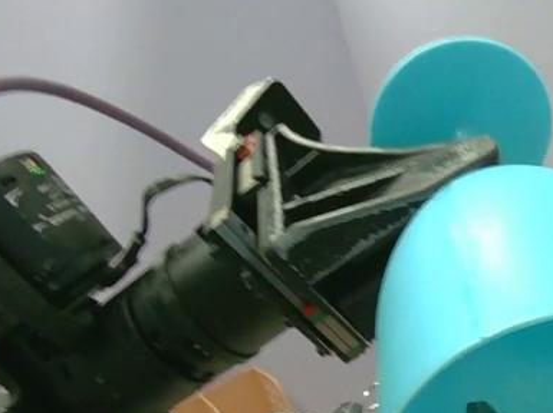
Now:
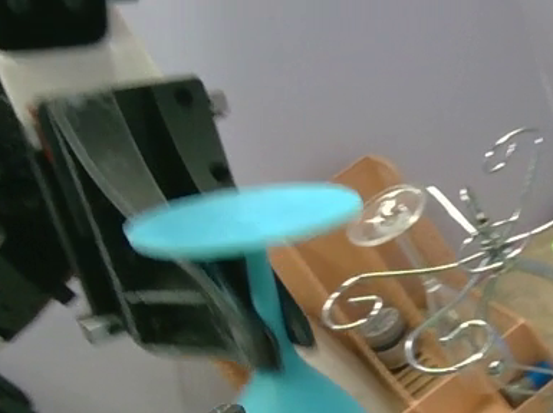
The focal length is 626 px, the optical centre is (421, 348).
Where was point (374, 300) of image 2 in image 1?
out of view
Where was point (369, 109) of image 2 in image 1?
hidden
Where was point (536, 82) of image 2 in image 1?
hidden
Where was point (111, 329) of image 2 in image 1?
out of view
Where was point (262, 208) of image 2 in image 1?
moved
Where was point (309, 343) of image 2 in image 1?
moved
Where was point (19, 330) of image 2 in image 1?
moved
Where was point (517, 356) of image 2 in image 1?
out of view
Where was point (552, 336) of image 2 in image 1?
out of view
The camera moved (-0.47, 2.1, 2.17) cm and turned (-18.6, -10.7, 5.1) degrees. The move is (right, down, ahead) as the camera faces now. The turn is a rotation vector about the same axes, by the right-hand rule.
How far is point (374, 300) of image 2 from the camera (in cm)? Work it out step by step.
In image 1: out of view, so can't triangulate
Depth ≈ 89.3 cm
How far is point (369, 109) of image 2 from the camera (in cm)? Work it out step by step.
In image 1: hidden, so can't triangulate
Depth ≈ 85.2 cm
